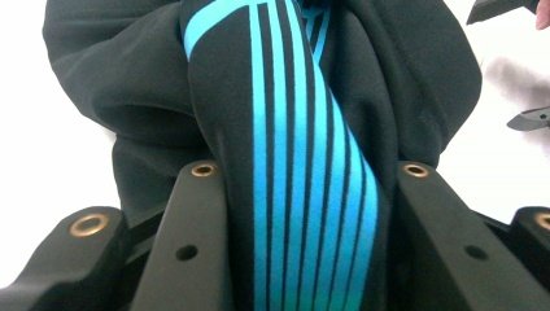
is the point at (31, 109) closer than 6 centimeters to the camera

Nope

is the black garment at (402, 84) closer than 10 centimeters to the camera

Yep

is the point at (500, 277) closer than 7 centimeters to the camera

Yep

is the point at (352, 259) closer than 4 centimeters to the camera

Nope

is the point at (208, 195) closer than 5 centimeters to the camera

Nope

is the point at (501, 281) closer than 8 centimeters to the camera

Yep

